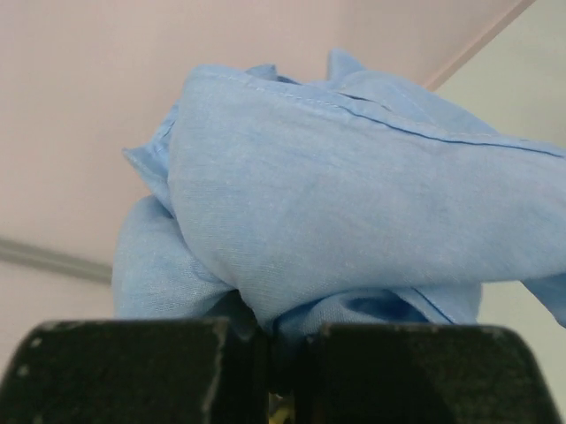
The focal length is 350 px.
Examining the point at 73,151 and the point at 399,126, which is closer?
the point at 399,126

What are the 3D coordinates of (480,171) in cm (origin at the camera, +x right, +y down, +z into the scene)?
(6.0, -1.3, 10.5)

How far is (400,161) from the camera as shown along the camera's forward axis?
10.3 centimetres

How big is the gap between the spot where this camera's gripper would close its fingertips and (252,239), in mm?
62

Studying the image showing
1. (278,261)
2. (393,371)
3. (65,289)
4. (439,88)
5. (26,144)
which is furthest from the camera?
(439,88)

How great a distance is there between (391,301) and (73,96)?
1.663 feet

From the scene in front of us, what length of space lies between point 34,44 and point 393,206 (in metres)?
0.49

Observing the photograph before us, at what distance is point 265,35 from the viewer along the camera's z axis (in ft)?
1.66

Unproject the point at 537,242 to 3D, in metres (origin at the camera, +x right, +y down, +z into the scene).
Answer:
(0.072, 0.009, 0.096)

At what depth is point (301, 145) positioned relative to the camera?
0.10 meters

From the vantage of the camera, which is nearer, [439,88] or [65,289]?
[65,289]

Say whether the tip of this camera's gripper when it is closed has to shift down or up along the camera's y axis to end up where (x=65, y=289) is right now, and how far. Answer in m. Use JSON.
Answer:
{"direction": "down", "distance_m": 0.114}

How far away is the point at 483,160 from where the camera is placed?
0.11 metres

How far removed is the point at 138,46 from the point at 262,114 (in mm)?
428

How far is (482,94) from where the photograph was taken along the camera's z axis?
2.130 ft

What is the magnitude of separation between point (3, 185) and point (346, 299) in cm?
58.8

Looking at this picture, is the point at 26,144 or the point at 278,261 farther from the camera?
the point at 26,144

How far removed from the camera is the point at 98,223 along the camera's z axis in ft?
2.01

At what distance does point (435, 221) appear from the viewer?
0.10m

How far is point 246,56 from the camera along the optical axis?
1.693 ft

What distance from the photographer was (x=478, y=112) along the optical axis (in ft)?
2.10

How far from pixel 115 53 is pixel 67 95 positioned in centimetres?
8.6

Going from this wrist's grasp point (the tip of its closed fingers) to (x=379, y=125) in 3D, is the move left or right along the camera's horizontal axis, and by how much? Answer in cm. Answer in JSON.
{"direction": "right", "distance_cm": 3.2}

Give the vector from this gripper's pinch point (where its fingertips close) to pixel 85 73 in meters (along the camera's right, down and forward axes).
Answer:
(-0.256, -0.198, 0.293)

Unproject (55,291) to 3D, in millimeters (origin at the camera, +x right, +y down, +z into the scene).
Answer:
(-381, 131, 566)

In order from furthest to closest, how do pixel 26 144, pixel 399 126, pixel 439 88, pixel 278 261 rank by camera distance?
pixel 439 88, pixel 26 144, pixel 399 126, pixel 278 261

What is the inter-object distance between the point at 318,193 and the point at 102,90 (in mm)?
477
